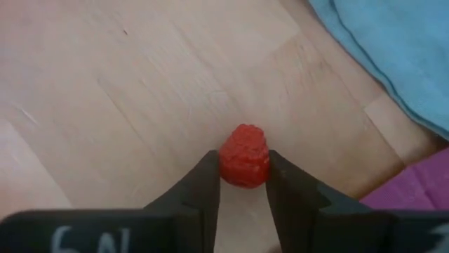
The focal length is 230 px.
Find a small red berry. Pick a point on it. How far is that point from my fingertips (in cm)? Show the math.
Where the fingertips would meet: at (246, 163), depth ≈ 10.9 cm
Small red berry: at (245, 156), depth ≈ 8.6 cm
Ahead = object depth - fingertip depth = 8.6 - 10.9 = -2.3 cm
Right of the fingertips ≈ -0.3 cm
Down from the fingertips ≈ -0.6 cm
Distance = √(ahead² + right² + down²) = √((-2.3)² + (-0.3)² + (-0.6)²) = 2.4 cm
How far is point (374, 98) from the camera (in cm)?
9.5
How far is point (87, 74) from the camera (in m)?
0.097
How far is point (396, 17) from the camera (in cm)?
9.2
